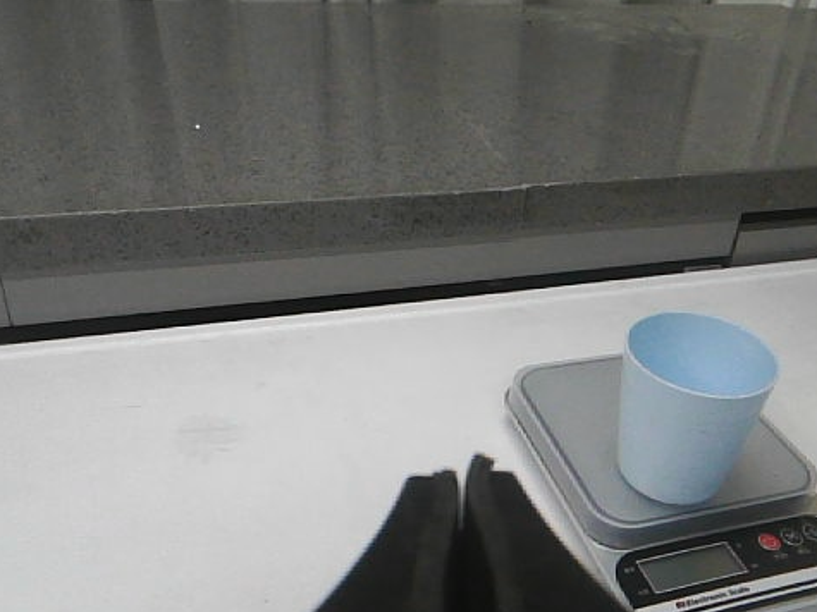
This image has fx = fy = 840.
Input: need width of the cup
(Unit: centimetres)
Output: 6.7 cm
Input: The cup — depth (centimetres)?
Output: 46.5 cm
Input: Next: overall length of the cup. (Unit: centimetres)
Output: 10.1 cm
